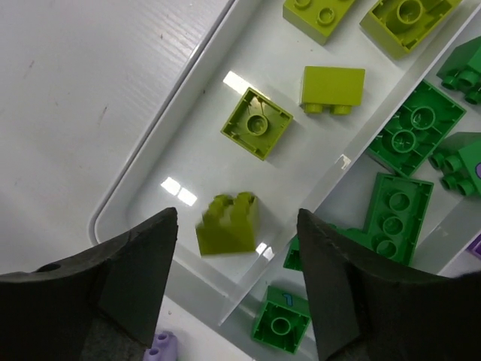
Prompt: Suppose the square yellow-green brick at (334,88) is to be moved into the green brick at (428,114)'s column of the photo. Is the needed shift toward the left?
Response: No.

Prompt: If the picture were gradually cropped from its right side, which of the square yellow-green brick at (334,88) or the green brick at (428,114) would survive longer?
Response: The square yellow-green brick.

